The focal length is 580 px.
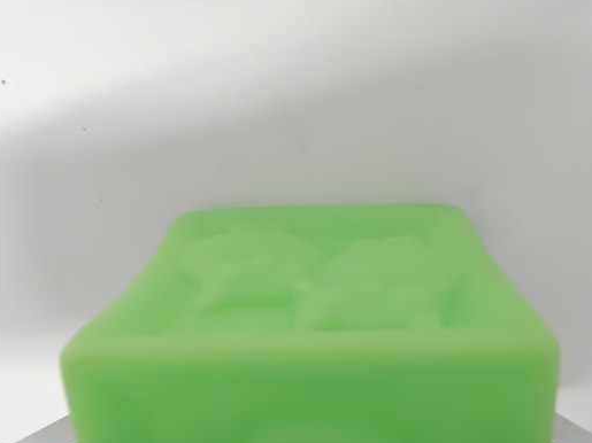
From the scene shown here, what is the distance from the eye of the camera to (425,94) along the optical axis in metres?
0.106

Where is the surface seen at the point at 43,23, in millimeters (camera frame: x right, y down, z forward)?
(-45, -35, 107)

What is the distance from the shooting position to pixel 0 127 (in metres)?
0.114

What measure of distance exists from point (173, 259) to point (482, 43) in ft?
0.215

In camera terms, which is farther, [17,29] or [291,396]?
[17,29]

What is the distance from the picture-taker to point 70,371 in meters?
0.069

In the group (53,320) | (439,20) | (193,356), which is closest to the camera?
(193,356)

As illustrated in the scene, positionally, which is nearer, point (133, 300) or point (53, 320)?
point (133, 300)

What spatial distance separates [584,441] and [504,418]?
0.086ft

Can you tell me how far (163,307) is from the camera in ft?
0.259

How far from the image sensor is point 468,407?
0.067 meters

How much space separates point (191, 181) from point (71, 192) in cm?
2.3

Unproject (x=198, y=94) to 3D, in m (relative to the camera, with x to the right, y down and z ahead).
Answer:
(-0.018, -0.024, 0.109)

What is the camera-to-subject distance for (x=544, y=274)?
0.377 feet

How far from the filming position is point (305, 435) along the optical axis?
69 mm

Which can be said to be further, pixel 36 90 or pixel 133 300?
pixel 36 90

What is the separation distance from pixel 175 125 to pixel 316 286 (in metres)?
0.048

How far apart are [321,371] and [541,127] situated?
0.068 m

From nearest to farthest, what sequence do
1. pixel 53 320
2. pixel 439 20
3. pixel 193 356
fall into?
1. pixel 193 356
2. pixel 439 20
3. pixel 53 320

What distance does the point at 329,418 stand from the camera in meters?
0.068

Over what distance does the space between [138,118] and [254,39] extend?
26mm

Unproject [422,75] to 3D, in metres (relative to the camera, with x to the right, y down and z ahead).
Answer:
(0.023, -0.027, 0.105)

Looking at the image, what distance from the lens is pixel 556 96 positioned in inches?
4.11
